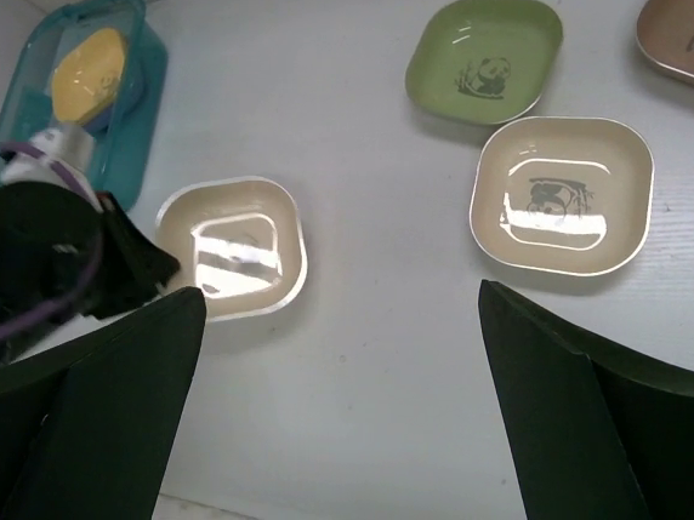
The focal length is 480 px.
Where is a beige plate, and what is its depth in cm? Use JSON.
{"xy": [562, 199], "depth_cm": 43.8}
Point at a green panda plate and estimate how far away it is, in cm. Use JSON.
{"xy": [485, 52], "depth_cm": 51.0}
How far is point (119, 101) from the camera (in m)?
0.616
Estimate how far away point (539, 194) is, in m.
0.447
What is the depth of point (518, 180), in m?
0.458
